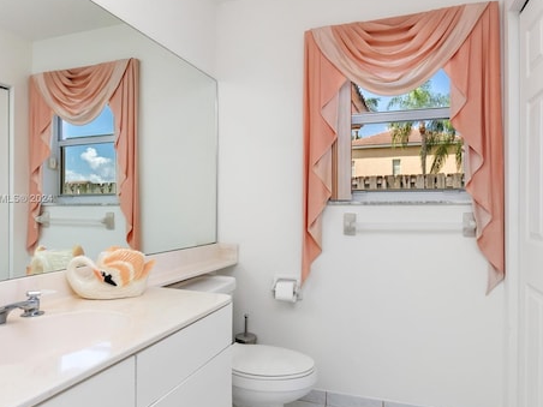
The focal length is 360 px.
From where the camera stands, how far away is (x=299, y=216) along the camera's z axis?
7.25 ft

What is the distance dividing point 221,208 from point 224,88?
806 mm

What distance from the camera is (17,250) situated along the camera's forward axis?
1.28 m

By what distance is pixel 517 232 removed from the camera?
5.60 ft

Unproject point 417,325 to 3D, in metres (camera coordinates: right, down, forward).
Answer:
(0.81, 0.68, 1.98)

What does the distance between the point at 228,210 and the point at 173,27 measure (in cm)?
114

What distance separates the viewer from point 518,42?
1.69 metres

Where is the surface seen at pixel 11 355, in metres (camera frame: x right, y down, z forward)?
(-0.73, 0.43, 1.04)

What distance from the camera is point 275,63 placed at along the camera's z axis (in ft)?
7.47

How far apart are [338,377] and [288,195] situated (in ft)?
3.68

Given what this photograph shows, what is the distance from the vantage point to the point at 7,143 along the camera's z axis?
124 centimetres

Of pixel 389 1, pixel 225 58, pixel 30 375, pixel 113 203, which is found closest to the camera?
pixel 30 375

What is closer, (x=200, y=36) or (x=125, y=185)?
(x=125, y=185)

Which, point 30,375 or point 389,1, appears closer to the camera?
point 30,375

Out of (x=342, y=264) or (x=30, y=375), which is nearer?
(x=30, y=375)

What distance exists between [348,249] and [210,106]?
1.28 metres

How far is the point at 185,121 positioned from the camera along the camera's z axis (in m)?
2.17

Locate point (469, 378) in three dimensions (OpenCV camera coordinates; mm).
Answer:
(1051, 930, 1890)

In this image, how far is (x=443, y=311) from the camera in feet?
6.34

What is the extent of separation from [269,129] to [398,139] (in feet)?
2.58

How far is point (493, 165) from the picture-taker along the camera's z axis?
5.87 feet

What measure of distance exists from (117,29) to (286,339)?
192 centimetres

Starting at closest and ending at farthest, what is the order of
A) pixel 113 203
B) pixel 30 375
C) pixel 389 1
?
pixel 30 375 → pixel 113 203 → pixel 389 1
